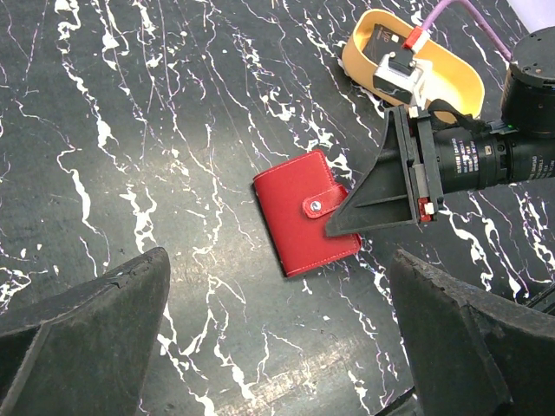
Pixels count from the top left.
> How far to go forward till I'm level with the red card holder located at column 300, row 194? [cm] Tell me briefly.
15.8 centimeters or so.
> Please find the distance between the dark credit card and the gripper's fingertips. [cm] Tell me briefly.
41.8 centimeters from the fingertips.
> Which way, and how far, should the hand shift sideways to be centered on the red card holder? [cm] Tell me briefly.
1.7 centimeters right.
